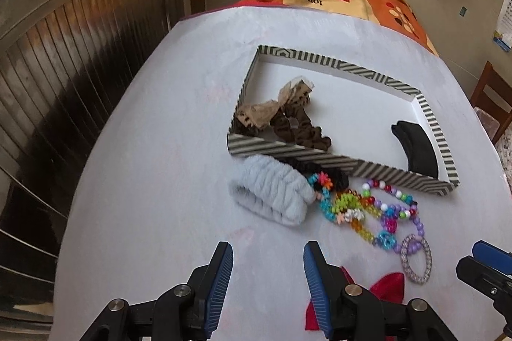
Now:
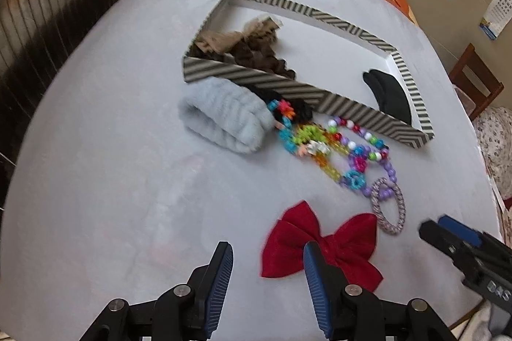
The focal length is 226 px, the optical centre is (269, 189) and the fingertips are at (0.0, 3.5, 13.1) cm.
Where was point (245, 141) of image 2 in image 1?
[290, 217]
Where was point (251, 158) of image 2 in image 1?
[296, 229]
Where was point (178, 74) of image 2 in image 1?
[222, 148]
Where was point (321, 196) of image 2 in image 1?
[356, 258]
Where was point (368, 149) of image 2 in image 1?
[398, 208]
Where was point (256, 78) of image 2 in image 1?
[296, 152]
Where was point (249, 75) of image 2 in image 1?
[290, 150]
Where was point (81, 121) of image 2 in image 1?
[133, 191]
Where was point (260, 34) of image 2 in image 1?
[294, 100]
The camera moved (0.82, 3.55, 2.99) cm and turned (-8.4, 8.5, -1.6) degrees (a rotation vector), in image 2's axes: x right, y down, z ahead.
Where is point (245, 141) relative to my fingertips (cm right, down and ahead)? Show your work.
Match in image 1: (290, 217)
Lens distortion: small
Without the rotation = (290, 217) rotated by (8.4, -8.5, 1.6) degrees = (256, 184)
Disparity in y = 184 - 141 = 43 px
Pixels from centre = 184 - 189 = -5 px
Depth = (focal length · move down - pixels from centre · move ahead) / disparity = (226 · 3.55 - (-5) · 2.99) / 43 = (802.3 - (-14.95)) / 43 = 817.25 / 43 = 19.0 cm
Right of the camera = (x - centre x) · depth / focal length = (245 - 269) · 19.0 / 226 = -2.0 cm
Down from the camera = (y - centre y) · depth / focal length = (141 - 189) · 19.0 / 226 = -4.0 cm
Offset = (right, down, depth) - fingertips = (-2.0, -4.0, 19.0) - (0.0, 3.5, 13.1) = (-2.0, -7.5, 5.9) cm
Between the fingers? no
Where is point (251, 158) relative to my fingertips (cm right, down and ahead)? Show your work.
Match in image 1: (296, 229)
Lens distortion: small
Without the rotation = (296, 229) rotated by (8.4, -8.5, 1.6) degrees = (261, 196)
Disparity in y = 196 - 158 = 38 px
Pixels from centre = 196 - 189 = 7 px
Depth = (focal length · move down - pixels from centre · move ahead) / disparity = (226 · 3.55 - 7 · 2.99) / 38 = (802.3 - 20.93) / 38 = 781.37 / 38 = 20.6 cm
Right of the camera = (x - centre x) · depth / focal length = (251 - 269) · 20.6 / 226 = -1.6 cm
Down from the camera = (y - centre y) · depth / focal length = (158 - 189) · 20.6 / 226 = -2.8 cm
Offset = (right, down, depth) - fingertips = (-1.6, -2.8, 20.6) - (0.0, 3.5, 13.1) = (-1.6, -6.3, 7.5) cm
Between the fingers? no
